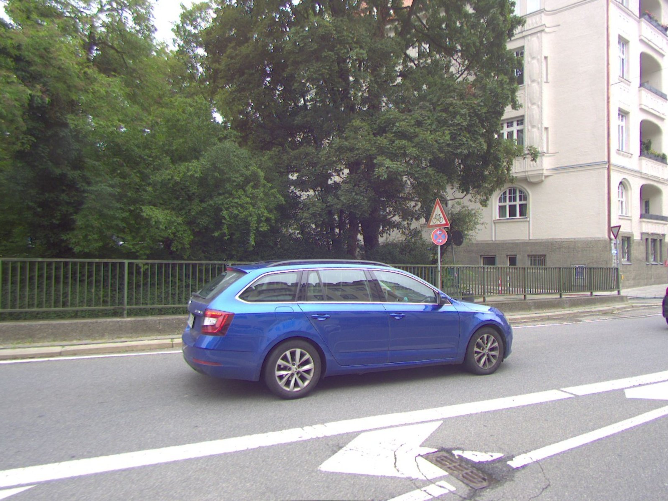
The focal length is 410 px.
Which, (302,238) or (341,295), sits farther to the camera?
(302,238)

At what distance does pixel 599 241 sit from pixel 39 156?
25102 mm

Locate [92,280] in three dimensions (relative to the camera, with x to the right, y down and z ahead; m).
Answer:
(-7.46, 0.89, 12.57)

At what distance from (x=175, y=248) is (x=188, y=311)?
1011 cm

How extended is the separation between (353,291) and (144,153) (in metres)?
11.9

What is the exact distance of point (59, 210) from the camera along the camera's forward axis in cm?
1146

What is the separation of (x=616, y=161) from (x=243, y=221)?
21.7 metres

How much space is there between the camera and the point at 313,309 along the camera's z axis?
4513 millimetres

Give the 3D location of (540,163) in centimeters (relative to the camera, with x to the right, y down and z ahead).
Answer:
(1186, -478, 2386)

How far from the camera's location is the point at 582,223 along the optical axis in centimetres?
2303

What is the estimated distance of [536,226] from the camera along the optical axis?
962 inches

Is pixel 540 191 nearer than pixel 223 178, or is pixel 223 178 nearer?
pixel 223 178

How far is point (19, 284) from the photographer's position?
11.7 m

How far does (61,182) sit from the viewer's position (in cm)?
1137

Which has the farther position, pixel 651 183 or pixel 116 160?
pixel 651 183

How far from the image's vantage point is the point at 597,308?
13244mm

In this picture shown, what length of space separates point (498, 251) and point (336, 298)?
76.2ft

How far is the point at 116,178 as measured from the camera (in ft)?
38.6

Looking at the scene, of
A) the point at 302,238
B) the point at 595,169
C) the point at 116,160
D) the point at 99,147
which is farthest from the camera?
the point at 595,169

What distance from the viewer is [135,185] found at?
12.3 metres

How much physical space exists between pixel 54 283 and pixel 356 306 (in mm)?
11204

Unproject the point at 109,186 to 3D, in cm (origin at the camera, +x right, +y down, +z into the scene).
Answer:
(-639, -174, 1161)

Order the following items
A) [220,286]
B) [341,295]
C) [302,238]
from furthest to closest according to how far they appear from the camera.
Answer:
[302,238]
[341,295]
[220,286]
